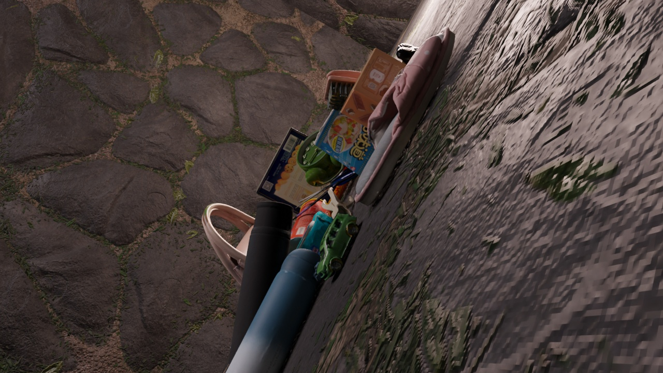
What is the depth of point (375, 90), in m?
0.731
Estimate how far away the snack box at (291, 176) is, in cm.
114.3
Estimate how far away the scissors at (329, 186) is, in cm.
99.0
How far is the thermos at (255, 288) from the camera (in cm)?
73.3
